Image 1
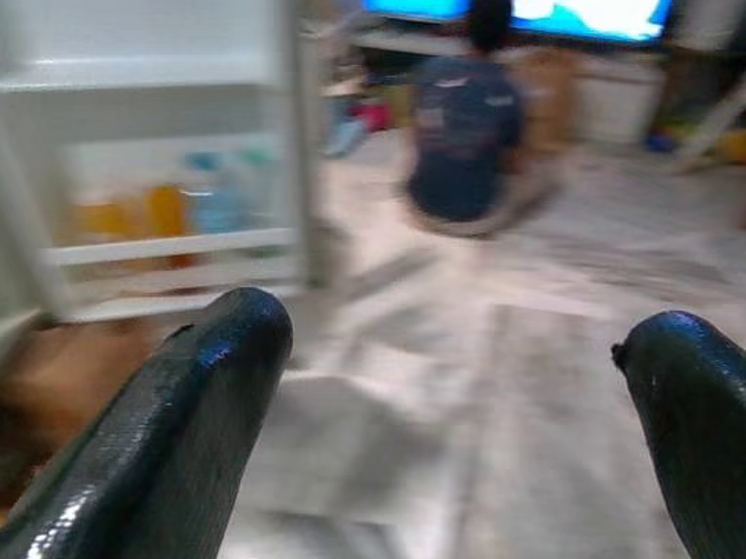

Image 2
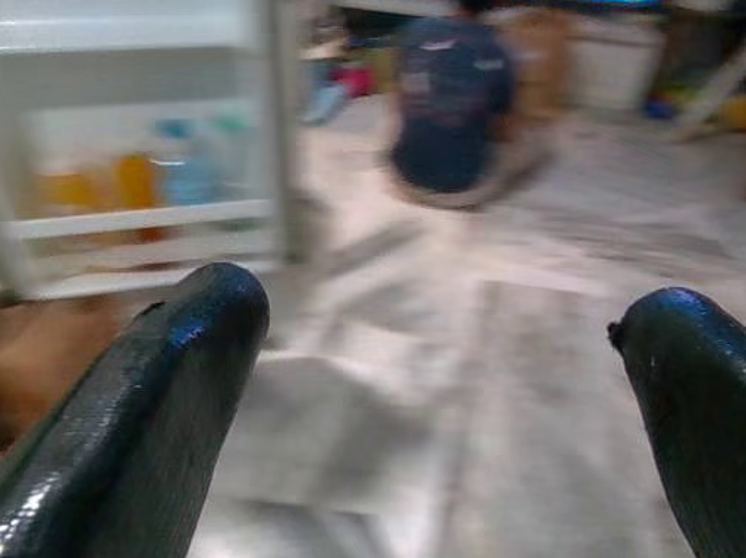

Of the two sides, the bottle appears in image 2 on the left.
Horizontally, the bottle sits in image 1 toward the left.
